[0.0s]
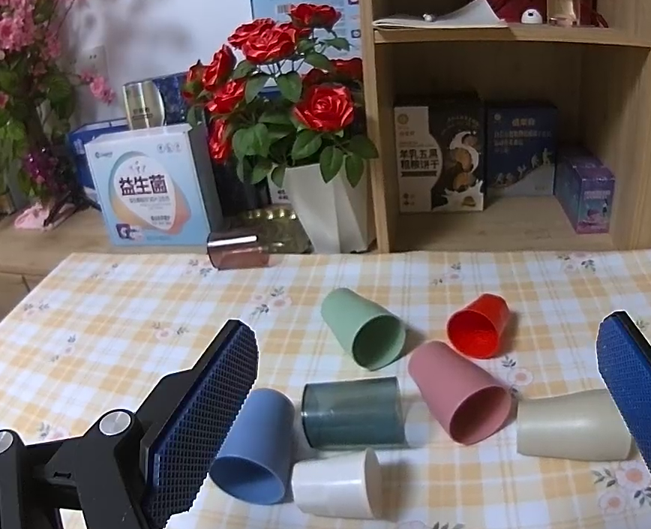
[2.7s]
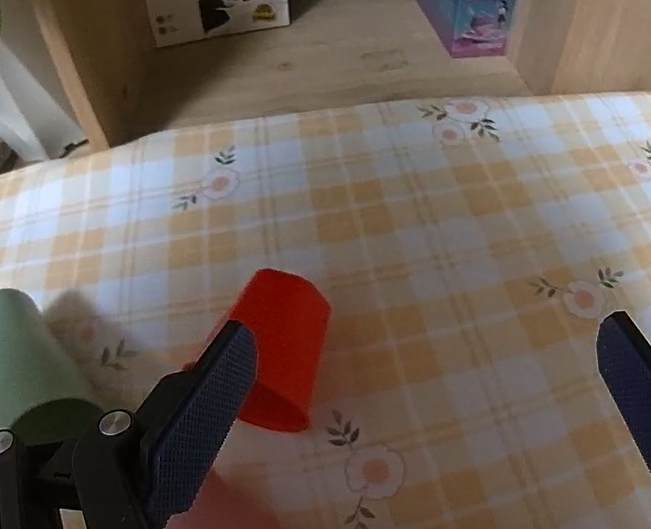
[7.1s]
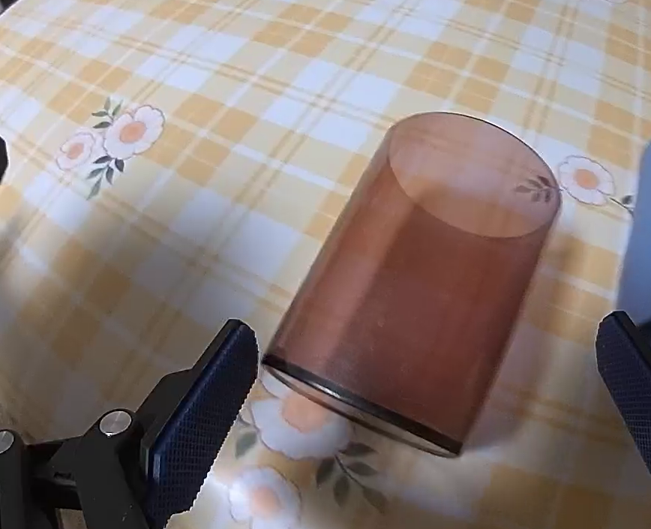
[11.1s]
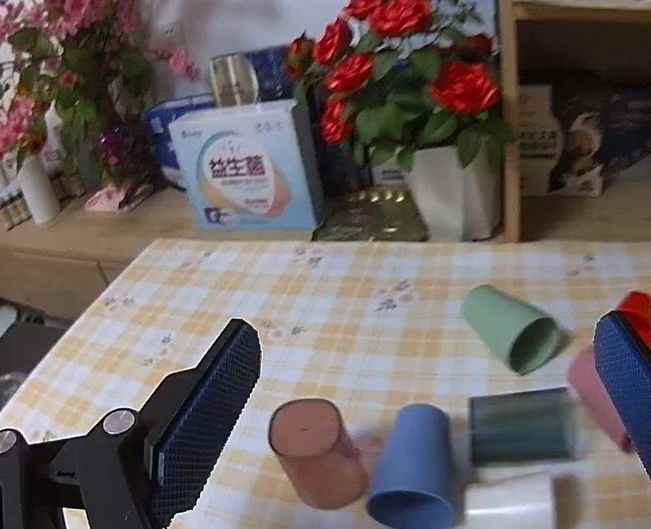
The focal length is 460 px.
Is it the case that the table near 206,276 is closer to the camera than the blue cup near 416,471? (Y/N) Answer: N
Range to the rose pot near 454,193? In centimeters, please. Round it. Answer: 67 centimetres
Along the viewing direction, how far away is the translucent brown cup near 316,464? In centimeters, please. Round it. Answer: 35 centimetres
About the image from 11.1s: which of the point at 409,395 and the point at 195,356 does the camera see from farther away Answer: the point at 195,356
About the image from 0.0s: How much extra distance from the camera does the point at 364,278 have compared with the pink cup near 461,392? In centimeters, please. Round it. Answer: 31 centimetres
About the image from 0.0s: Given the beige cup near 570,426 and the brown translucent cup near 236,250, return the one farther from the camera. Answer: the brown translucent cup
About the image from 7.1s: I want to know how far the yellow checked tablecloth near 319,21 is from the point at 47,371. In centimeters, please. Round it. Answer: 25 centimetres
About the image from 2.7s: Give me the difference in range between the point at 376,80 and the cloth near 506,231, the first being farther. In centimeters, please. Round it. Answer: 14 centimetres
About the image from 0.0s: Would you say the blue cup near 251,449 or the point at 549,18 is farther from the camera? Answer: the point at 549,18
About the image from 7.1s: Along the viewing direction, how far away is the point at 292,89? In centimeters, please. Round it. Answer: 24 centimetres
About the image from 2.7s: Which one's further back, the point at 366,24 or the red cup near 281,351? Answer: the point at 366,24
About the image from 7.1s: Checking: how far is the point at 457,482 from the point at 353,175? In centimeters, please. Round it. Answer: 14 centimetres
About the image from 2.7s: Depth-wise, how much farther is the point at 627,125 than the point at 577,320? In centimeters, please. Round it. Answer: 9 centimetres
